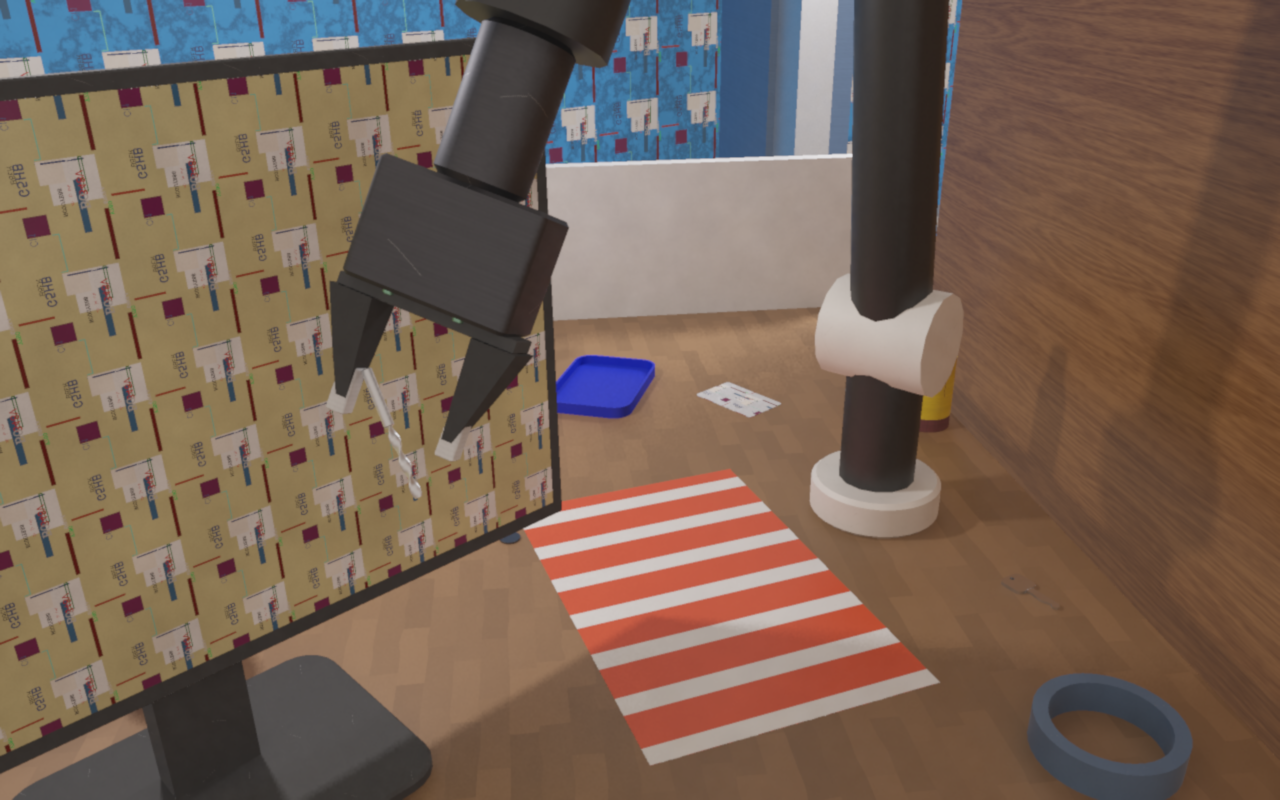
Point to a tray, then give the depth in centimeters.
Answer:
[603, 386], 123.2 centimeters

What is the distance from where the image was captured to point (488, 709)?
2.375 ft

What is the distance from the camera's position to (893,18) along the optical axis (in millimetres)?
740

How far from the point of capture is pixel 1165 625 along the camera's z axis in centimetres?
99.9

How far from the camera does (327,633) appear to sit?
80.5 centimetres

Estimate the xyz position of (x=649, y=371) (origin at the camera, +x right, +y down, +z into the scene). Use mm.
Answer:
(11, -34, 1246)

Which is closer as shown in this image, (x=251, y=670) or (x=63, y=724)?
(x=63, y=724)

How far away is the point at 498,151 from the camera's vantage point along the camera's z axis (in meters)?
0.429

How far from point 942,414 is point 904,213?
1.180 ft

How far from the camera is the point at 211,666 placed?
617 millimetres

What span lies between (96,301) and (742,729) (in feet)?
1.555

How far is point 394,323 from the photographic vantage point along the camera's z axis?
2.088 feet

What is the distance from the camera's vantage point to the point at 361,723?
69.8 centimetres

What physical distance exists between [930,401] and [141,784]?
80.5cm

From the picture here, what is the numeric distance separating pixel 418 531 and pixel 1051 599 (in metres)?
0.503

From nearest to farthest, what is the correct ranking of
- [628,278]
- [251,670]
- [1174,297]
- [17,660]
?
[17,660] < [251,670] < [1174,297] < [628,278]

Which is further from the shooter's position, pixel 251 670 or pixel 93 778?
pixel 251 670

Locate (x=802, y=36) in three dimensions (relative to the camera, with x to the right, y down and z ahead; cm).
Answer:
(37.4, -83.6, 238.5)
